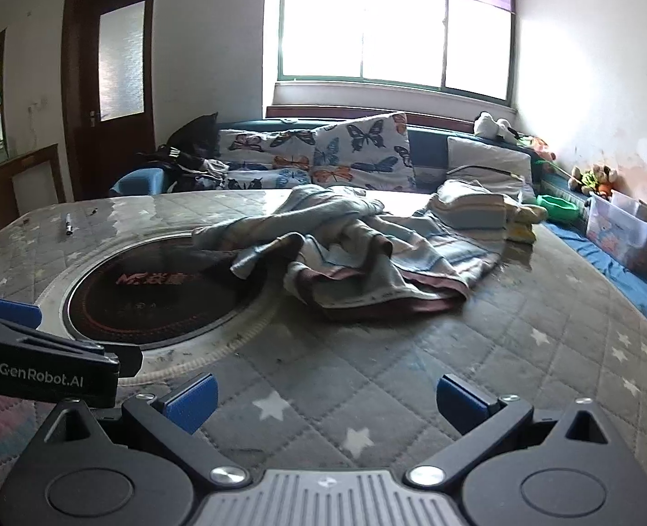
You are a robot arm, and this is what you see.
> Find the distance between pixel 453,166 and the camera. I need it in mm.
1956 millimeters
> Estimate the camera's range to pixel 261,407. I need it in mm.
203 millimeters
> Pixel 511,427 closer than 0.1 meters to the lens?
Yes
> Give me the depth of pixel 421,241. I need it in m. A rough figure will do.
0.39 meters
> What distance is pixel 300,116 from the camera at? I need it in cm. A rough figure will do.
226 centimeters
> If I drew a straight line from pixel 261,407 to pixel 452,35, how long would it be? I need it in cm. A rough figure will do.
324 centimeters
